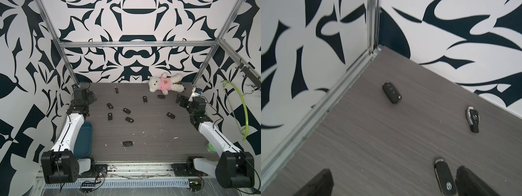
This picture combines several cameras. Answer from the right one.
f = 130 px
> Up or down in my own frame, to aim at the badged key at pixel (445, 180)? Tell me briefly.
Should be down.
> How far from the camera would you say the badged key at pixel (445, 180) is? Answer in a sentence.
It's about 30.1 cm away.
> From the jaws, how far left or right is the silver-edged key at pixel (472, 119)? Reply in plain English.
Roughly 24.3 cm to the right for the silver-edged key at pixel (472, 119).
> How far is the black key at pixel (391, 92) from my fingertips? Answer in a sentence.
Distance is 30.1 cm.
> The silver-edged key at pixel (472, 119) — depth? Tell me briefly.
Roughly 40.0 cm.
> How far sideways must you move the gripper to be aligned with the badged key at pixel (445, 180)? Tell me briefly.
Probably 12.1 cm to the right.
